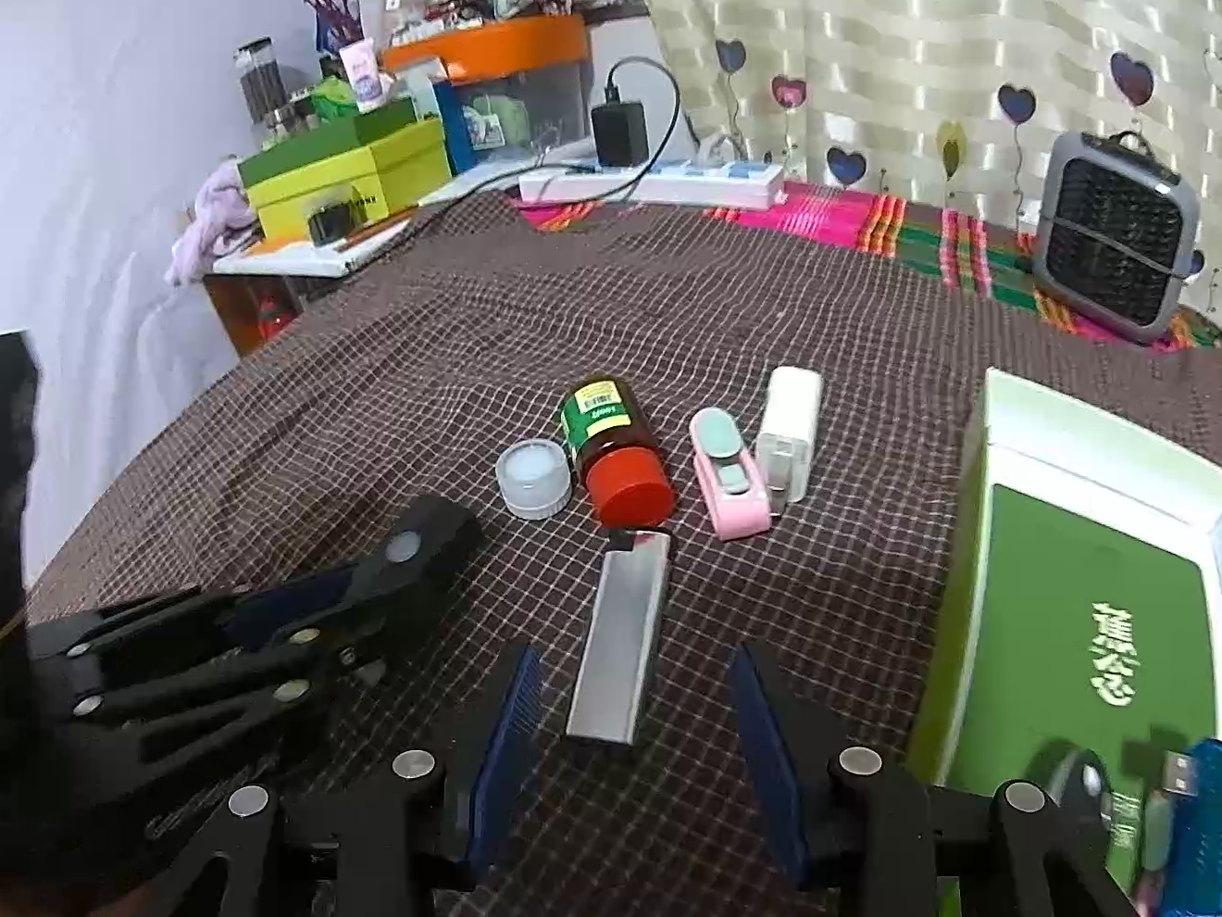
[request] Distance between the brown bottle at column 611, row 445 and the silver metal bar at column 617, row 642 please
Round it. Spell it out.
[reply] seven centimetres
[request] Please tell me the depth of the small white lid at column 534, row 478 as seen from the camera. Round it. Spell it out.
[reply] twenty centimetres
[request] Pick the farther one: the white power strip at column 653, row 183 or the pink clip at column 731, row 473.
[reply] the white power strip
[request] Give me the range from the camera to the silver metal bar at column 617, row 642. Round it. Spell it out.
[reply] seventeen centimetres
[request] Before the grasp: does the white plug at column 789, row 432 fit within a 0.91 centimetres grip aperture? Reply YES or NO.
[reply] NO
